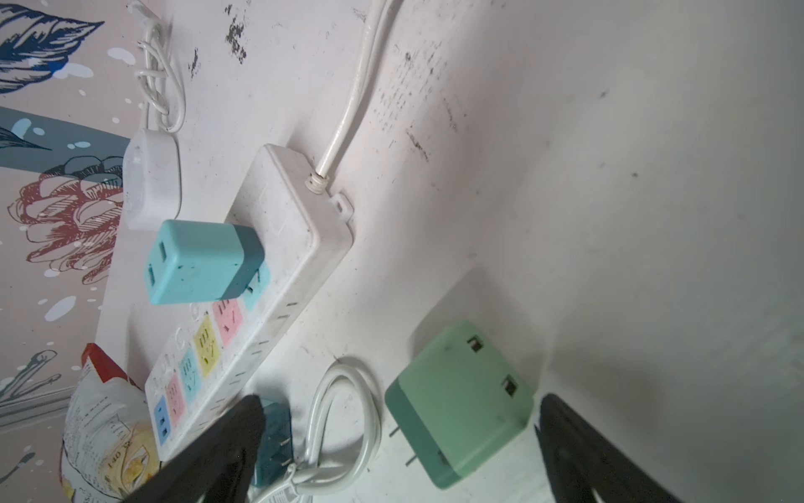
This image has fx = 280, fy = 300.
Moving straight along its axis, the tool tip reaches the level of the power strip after 3.5 inches.
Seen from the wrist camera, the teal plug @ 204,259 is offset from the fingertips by 3.8 inches to the left.
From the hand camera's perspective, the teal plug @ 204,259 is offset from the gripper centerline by 0.7 inches up.
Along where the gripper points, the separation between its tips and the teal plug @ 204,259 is 2.5 inches.
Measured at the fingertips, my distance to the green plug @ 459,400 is 1.0 inches.
